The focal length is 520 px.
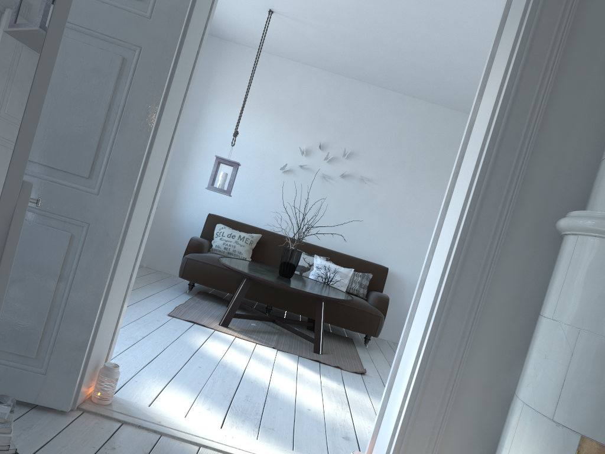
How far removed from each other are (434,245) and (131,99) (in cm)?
145

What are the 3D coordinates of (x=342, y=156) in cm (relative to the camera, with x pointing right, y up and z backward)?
(46, 93, -608)

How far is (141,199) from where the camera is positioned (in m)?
2.20

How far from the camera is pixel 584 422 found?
1.65 metres

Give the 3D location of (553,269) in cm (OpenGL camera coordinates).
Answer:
(96, -12, -199)

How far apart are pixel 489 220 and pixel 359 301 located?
128 inches

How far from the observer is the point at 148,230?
2.43m

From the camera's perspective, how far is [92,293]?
2.08 metres

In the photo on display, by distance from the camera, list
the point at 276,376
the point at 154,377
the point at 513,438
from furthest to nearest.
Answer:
1. the point at 276,376
2. the point at 154,377
3. the point at 513,438

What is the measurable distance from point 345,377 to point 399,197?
2761 millimetres

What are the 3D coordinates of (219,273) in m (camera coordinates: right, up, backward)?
(-0.82, -0.36, -5.17)

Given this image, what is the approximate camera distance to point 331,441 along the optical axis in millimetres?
2657

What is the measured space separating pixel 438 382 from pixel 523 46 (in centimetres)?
139

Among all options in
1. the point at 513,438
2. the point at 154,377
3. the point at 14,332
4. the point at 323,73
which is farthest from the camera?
the point at 323,73

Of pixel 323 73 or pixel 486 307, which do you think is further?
pixel 323 73

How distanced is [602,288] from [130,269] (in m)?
1.86

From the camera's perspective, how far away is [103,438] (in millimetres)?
2015

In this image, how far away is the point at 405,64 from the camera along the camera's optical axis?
202 inches

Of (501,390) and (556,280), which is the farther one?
(501,390)

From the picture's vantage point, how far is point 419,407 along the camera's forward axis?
212cm

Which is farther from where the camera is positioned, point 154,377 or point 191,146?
point 191,146

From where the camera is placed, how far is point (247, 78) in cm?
611

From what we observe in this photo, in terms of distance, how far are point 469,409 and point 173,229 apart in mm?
4617
